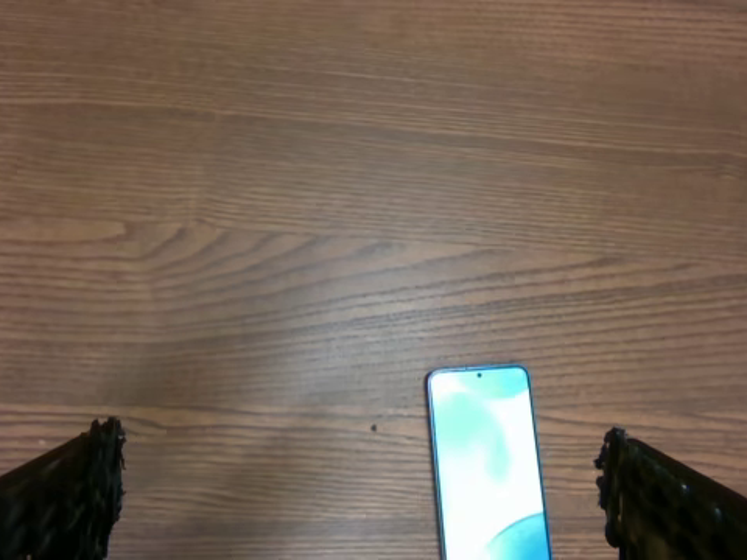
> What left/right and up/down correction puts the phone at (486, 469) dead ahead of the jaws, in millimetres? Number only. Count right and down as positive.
81, 194
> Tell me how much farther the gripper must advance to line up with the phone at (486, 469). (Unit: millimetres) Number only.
182
